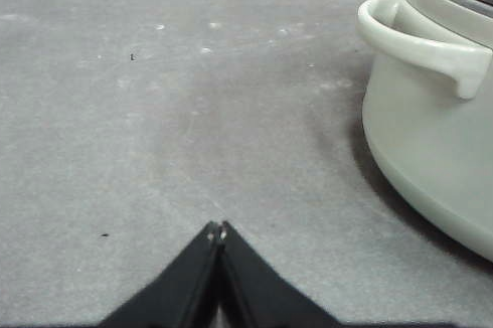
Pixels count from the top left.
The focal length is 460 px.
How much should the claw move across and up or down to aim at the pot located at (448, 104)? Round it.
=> 11 cm to the right, then 1 cm up
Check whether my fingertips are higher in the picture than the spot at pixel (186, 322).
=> yes
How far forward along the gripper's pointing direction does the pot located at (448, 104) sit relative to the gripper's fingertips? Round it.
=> 10 cm
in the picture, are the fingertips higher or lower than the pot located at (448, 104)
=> lower
